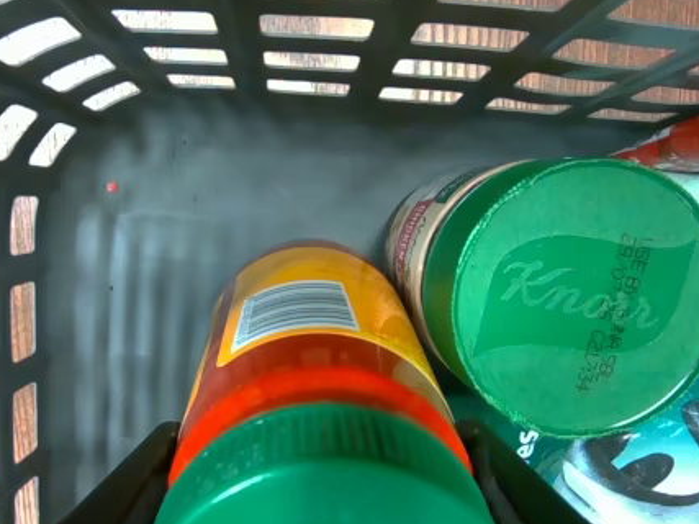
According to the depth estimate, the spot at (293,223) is 7.8 in from the camera.
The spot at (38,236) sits 6.7 in from the camera.
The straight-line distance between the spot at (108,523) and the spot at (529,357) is 3.6 in.
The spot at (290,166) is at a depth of 7.7 in.
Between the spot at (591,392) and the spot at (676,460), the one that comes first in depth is the spot at (591,392).
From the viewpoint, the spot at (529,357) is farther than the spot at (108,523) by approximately 2.4 in.
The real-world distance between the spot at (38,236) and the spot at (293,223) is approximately 3.4 in.
